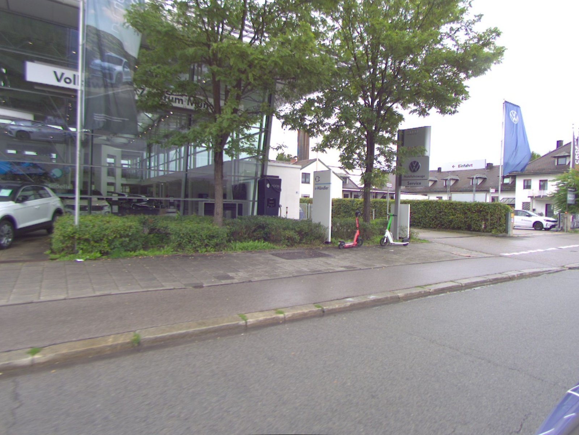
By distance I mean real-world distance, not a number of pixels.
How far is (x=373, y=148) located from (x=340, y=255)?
585cm

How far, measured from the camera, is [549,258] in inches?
476

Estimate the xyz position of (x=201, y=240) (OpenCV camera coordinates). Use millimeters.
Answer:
(-2397, 595, 9755)

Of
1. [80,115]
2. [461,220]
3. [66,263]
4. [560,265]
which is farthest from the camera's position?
[461,220]

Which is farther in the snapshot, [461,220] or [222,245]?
[461,220]

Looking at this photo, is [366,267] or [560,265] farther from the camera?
[560,265]

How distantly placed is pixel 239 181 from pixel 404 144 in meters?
9.48

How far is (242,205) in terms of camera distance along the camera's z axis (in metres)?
18.1

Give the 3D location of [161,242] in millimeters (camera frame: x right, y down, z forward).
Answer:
(-3795, 709, 10652)

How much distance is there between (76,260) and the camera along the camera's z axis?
7877mm

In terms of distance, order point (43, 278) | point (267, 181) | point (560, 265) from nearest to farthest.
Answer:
point (43, 278) → point (560, 265) → point (267, 181)

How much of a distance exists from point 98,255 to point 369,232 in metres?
9.60

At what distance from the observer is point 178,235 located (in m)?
9.42

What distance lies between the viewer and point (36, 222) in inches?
385

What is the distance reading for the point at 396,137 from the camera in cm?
1589

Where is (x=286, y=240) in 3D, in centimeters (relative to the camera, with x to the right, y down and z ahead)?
(-10, 70, 1148)

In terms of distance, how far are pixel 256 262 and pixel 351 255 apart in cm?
311

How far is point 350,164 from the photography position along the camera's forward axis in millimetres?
13914

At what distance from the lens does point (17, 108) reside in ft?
30.6

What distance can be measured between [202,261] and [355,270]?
3630 mm

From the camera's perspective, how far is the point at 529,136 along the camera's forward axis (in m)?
19.2

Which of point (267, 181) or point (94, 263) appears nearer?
point (94, 263)

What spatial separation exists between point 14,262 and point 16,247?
1762 millimetres
